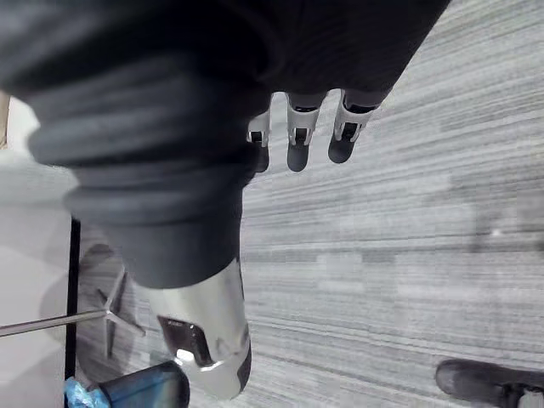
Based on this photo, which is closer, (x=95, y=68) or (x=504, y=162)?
(x=95, y=68)

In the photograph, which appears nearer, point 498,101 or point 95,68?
point 95,68

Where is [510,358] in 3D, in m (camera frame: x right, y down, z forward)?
(0.403, 0.236, 0.407)

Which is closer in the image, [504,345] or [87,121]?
[87,121]

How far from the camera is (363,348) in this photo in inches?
21.43

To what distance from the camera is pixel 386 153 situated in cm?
55.1

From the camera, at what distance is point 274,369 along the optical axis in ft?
2.200

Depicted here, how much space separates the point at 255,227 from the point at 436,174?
0.453m

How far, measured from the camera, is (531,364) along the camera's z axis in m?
0.389

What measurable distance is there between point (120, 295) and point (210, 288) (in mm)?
1299

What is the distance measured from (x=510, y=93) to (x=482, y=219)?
22.7 cm

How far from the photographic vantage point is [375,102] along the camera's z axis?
0.106 m

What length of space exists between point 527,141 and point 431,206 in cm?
17.7

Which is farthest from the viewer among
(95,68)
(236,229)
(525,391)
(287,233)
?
(287,233)

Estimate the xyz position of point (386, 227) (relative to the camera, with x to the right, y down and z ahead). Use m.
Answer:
(0.257, 0.029, 0.538)

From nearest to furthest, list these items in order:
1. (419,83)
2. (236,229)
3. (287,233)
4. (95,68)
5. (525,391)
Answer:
(95,68)
(236,229)
(525,391)
(419,83)
(287,233)

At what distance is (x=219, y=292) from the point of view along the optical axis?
63 mm

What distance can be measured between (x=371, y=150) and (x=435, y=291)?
0.312m

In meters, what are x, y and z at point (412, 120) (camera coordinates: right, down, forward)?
(0.306, -0.193, 0.527)

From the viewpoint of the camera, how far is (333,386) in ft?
1.886

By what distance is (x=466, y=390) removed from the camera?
0.436m

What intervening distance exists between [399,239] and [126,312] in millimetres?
1123

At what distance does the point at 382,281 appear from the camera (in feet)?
1.752
